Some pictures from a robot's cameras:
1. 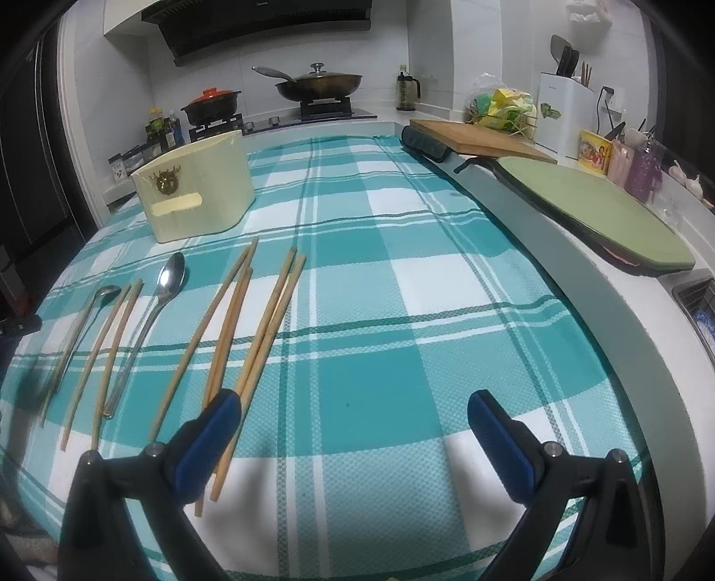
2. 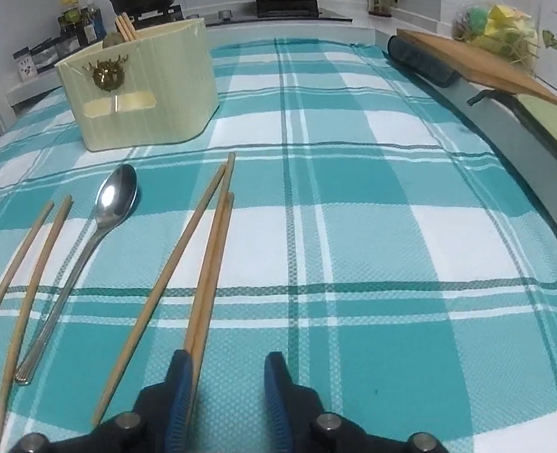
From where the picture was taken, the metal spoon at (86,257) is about 21.4 cm away.
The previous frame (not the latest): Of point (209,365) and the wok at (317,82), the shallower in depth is point (209,365).
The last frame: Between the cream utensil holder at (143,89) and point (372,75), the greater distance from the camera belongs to point (372,75).
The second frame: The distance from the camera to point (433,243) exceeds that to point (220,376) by 6.6 cm.
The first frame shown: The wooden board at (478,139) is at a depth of 39.5 cm.
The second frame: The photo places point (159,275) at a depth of 20.0 cm.
